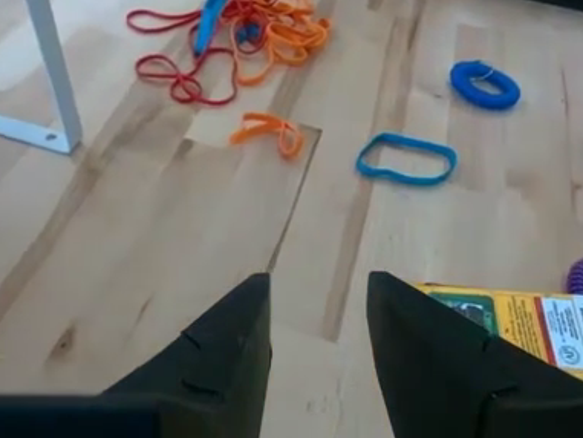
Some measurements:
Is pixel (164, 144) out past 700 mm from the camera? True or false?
False
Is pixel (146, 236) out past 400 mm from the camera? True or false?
False
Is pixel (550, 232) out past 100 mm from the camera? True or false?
True
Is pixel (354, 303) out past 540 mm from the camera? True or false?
False
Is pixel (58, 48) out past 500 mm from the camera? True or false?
False
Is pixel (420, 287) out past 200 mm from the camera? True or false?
True
